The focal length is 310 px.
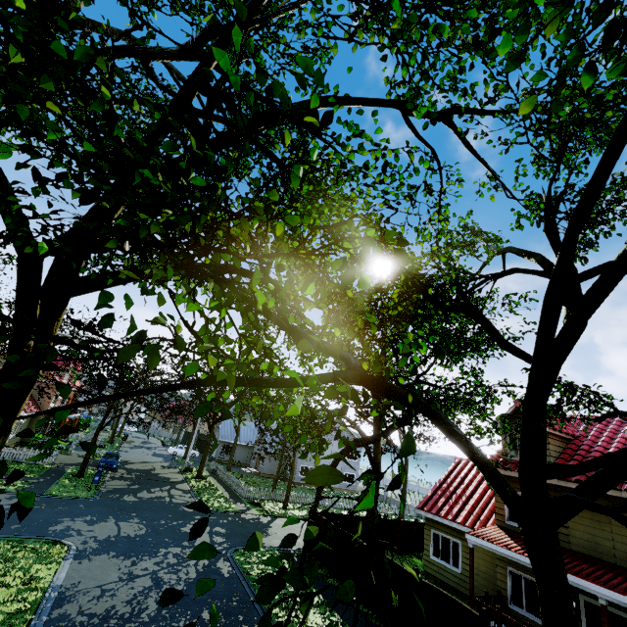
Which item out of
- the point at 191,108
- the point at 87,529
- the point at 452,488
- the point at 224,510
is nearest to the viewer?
the point at 191,108

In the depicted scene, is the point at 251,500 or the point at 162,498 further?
the point at 251,500

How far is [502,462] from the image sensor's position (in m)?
14.8

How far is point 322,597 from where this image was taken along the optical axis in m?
13.4

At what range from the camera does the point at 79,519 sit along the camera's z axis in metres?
16.6

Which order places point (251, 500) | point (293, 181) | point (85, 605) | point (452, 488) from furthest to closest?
1. point (251, 500)
2. point (452, 488)
3. point (85, 605)
4. point (293, 181)

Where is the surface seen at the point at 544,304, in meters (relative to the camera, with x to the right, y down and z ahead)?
(4.70, -0.19, 6.39)

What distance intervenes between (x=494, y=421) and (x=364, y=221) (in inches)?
337

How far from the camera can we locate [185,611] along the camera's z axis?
10672 mm

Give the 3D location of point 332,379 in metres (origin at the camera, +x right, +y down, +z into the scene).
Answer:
(0.24, 0.85, 4.01)

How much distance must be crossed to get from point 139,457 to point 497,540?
41.7 meters

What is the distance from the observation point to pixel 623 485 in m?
11.1

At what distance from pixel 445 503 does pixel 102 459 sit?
28.9m

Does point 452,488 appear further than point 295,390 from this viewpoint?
Yes

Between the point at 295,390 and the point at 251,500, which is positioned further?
the point at 251,500

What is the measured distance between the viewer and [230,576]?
13.8m

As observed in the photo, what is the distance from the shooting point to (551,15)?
2297mm

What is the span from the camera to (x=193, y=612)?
10.7 m

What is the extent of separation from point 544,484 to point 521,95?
11.1 m

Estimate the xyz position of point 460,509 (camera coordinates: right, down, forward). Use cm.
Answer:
(806, 1074, 1714)

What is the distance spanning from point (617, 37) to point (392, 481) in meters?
3.18

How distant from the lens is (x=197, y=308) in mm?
2744

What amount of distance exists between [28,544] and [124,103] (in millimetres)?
17368
